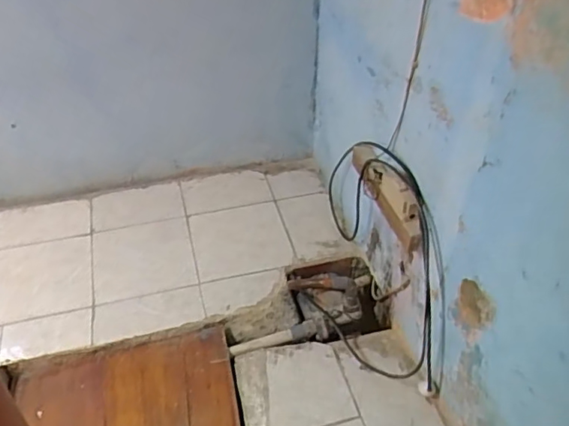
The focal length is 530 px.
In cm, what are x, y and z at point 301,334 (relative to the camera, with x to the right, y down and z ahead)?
(4.5, 32.2, 141.6)

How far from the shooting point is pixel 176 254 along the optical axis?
65.22 inches

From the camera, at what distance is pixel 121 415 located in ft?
4.301

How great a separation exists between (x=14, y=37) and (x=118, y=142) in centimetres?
45.9

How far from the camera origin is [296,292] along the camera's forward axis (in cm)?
150.8

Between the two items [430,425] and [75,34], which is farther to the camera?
[75,34]

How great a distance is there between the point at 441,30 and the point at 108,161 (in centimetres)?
127.7

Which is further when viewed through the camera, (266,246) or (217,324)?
(266,246)

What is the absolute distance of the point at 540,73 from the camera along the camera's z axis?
74.2cm

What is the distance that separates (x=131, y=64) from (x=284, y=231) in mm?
760

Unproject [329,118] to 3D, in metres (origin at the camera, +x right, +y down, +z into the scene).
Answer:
(0.145, -0.301, 1.707)

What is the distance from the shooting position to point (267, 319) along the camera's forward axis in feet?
4.827

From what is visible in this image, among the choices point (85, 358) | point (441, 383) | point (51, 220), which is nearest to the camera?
point (441, 383)

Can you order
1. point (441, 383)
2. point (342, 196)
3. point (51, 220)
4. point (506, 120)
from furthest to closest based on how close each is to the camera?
point (51, 220) → point (342, 196) → point (441, 383) → point (506, 120)

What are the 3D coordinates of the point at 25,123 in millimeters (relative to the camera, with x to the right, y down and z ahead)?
(-835, -290, 1724)

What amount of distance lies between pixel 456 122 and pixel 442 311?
0.431 metres

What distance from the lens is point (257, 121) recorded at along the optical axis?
1.935 metres

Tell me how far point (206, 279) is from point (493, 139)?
0.962 m

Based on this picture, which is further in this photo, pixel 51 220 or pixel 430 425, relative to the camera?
pixel 51 220

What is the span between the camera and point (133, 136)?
1921 millimetres

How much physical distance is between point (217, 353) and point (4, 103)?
1.029 m

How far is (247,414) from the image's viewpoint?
1.273 m

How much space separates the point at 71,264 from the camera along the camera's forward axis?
1662mm
